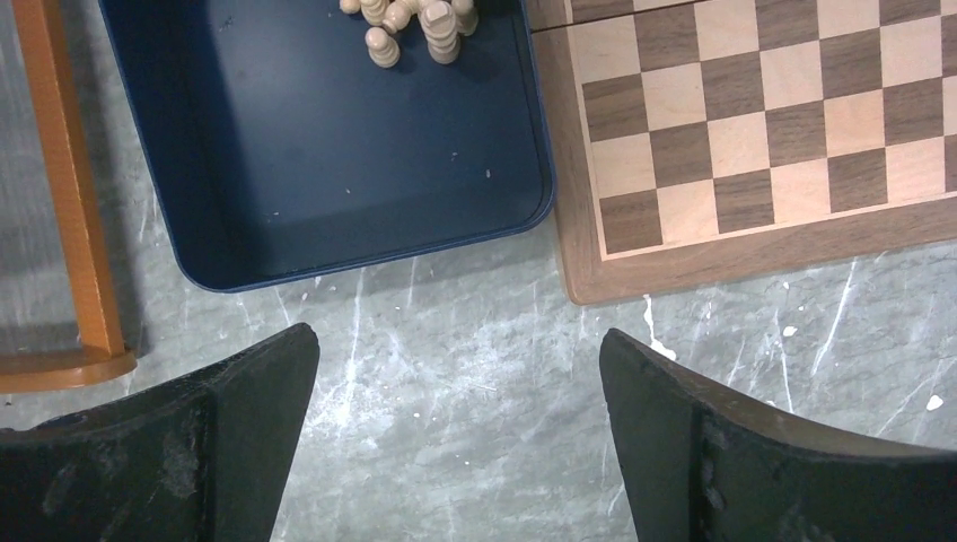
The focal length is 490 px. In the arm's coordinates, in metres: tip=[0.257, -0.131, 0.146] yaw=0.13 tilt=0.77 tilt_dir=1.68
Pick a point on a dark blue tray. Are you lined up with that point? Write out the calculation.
Dark blue tray: pixel (336, 164)
Going straight down, the gripper lands at: (462, 275)
Gap right in the picture ≈ -0.071 m
Gap up in the picture ≈ 0.063 m
Picture right, in the arm's axes = (cos(yaw), sin(yaw)) = (cos(0.13), sin(0.13)) = (0.992, 0.130)
Picture up, in the arm's axes = (-sin(yaw), cos(yaw)) = (-0.130, 0.992)
Move = gap right * picture right + gap up * picture up = -0.071 * (0.992, 0.130) + 0.063 * (-0.130, 0.992) = (-0.079, 0.053) m
Goal = tip + move = (0.257, -0.131) + (-0.079, 0.053) = (0.178, -0.078) m
Length of the move = sqrt((-0.079)^2 + 0.053^2) = 0.095 m
Lined up (within 0.02 m)? 0.095 >= 0.02, so no
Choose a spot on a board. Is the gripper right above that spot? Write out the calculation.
Board: pixel (752, 115)
Going straight down, the gripper lands at: (462, 275)
Gap right in the picture ≈ 0.151 m
Gap up in the picture ≈ 0.088 m
Picture right, in the arm's axes = (cos(yaw), sin(yaw)) = (cos(0.13), sin(0.13)) = (0.992, 0.130)
Picture up, in the arm's axes = (-sin(yaw), cos(yaw)) = (-0.130, 0.992)
Move = gap right * picture right + gap up * picture up = 0.151 * (0.992, 0.130) + 0.088 * (-0.130, 0.992) = (0.138, 0.107) m
Goal = tip + move = (0.257, -0.131) + (0.138, 0.107) = (0.395, -0.024) m
Length of the move = sqrt(0.138^2 + 0.107^2) = 0.175 m
Lined up (within 0.02 m)? 0.175 >= 0.02, so no
